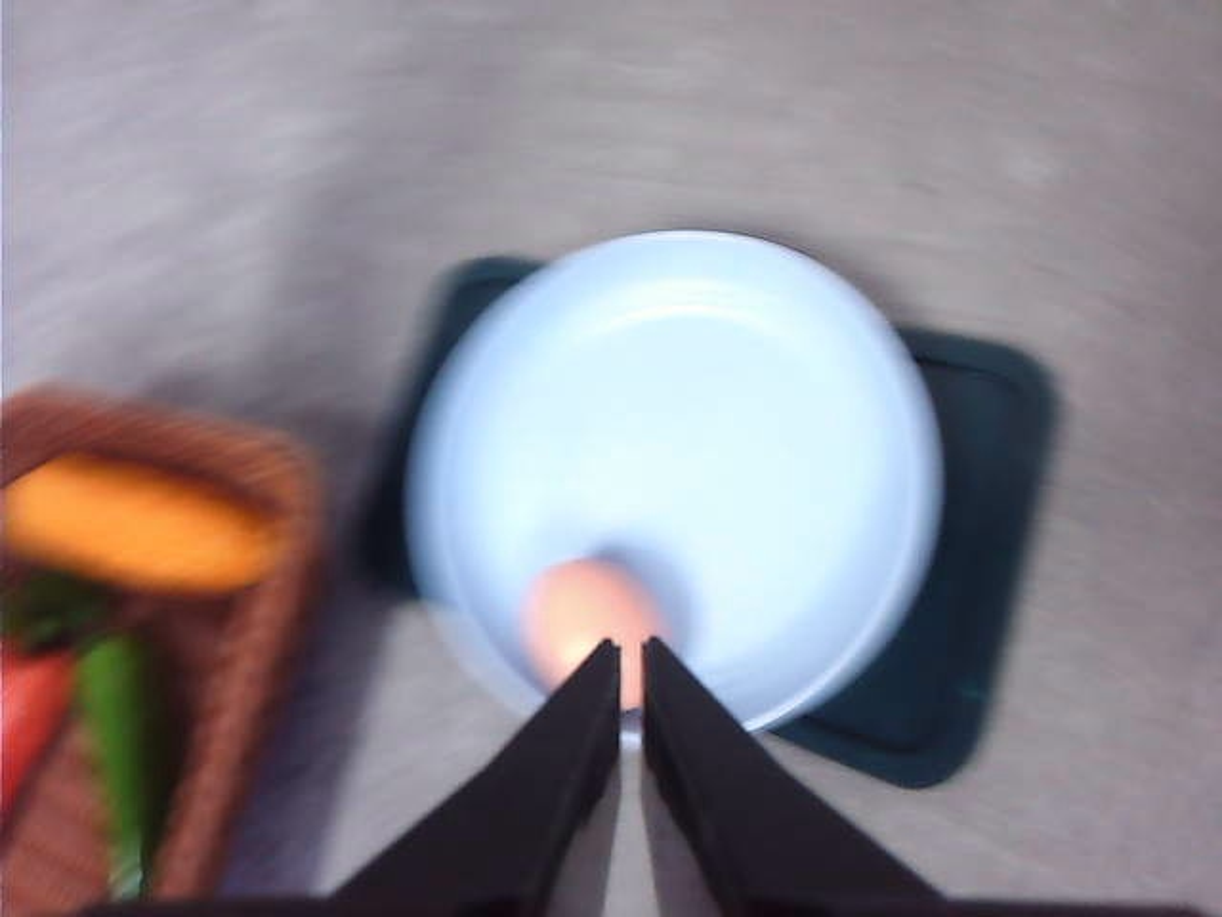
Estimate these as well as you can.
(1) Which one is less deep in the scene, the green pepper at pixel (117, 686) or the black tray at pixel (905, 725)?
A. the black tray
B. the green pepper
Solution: A. the black tray
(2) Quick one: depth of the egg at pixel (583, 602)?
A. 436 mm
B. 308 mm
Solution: B. 308 mm
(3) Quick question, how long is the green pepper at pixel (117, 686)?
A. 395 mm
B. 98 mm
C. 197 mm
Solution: B. 98 mm
